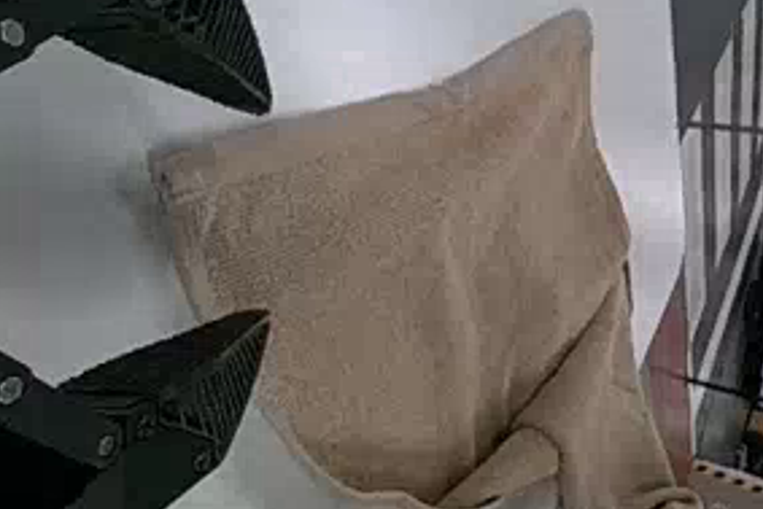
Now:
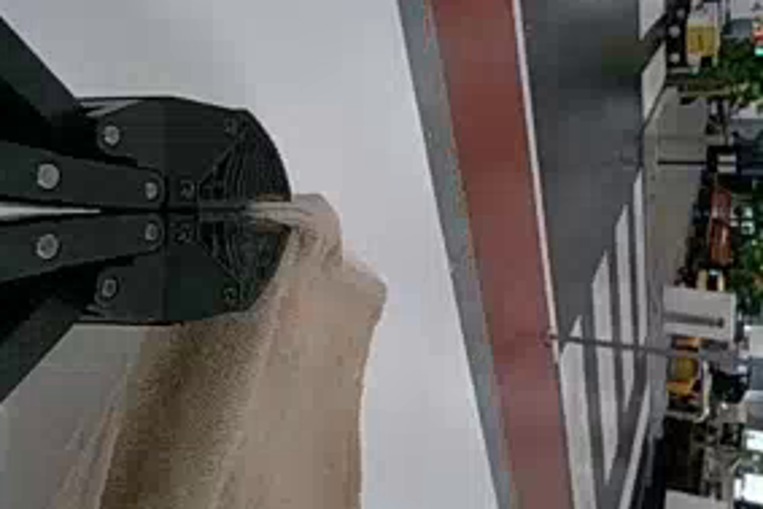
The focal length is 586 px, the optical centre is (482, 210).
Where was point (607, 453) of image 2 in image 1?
[719, 242]
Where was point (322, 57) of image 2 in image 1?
out of view
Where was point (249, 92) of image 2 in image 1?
out of view
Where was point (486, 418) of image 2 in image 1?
hidden
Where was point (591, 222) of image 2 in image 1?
[718, 2]
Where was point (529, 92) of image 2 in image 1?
out of view
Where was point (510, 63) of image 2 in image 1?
out of view
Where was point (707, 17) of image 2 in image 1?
out of view
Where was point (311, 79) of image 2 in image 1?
out of view
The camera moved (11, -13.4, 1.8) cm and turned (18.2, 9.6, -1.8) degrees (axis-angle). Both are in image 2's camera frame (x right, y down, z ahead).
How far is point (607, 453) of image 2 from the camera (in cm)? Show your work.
In image 1: (719, 242)
Lens distortion: small
With the camera's turn undone = (719, 242) rotated by (-18.2, -9.6, 1.8) degrees = (619, 438)
Shift in y = 438 - 453 = -15 px
Pixels from centre = 438 - 210 = 228 px
Depth = (focal length * move down - pixels from centre * move ahead) / shift = (586 * (-13.4) - 228 * 1.8) / (-15) = (-7852.4 - 410.4) / (-15) = -8262.8 / (-15) = 550.9 cm
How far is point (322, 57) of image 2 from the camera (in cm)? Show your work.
In image 1: out of view, so can't triangulate
Depth by eye ≈ 42.0 cm
